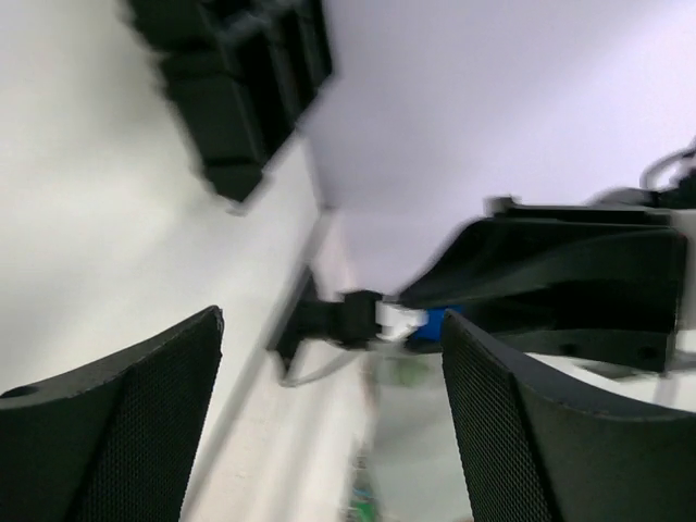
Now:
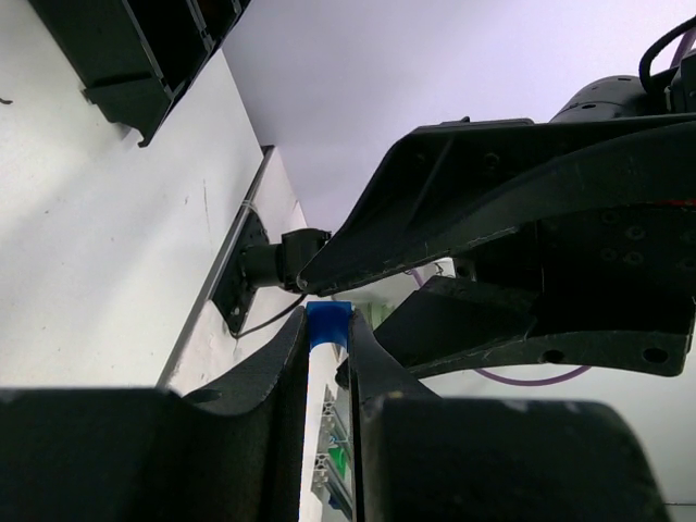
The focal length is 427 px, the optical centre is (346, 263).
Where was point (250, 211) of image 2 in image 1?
[307, 268]
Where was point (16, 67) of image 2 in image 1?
[153, 153]
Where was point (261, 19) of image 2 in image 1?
[336, 101]
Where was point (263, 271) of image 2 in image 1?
[317, 325]
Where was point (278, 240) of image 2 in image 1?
[331, 297]
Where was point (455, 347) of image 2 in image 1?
moved
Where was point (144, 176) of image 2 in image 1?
[229, 238]
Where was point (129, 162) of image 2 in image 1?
[221, 225]
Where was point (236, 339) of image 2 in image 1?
[286, 388]
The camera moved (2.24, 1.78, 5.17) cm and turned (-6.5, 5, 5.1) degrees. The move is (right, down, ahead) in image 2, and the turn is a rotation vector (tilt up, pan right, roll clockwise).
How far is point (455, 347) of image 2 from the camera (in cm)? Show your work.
Match in image 1: it moved, so can't triangulate
Estimated depth: about 15.7 cm
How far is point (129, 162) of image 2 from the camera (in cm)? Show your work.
Match in image 1: (221, 225)
Lens distortion: small
Without the rotation = (221, 225) rotated by (6.5, -5, -5.1) degrees = (172, 187)
Parallax in x = 172 - 129 = 43 px
Pixels from centre = 172 - 346 = -174 px
Depth = (focal length * move right - pixels from centre * move ahead) / parallax = (427 * 2.24 - (-174) * 5.17) / 43 = (956.48 - (-899.58)) / 43 = 1856.06 / 43 = 43.2 cm
